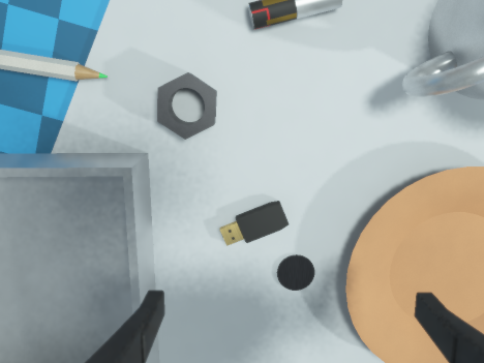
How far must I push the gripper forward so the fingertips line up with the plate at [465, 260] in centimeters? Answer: 9.8
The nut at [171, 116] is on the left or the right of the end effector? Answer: left
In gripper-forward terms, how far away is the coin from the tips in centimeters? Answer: 9.6
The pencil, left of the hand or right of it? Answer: left
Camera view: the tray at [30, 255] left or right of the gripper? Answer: left
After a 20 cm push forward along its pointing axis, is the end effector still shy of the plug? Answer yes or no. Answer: no
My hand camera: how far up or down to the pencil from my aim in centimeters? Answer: up: 10.4
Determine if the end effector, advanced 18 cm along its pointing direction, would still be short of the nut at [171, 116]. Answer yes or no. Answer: no
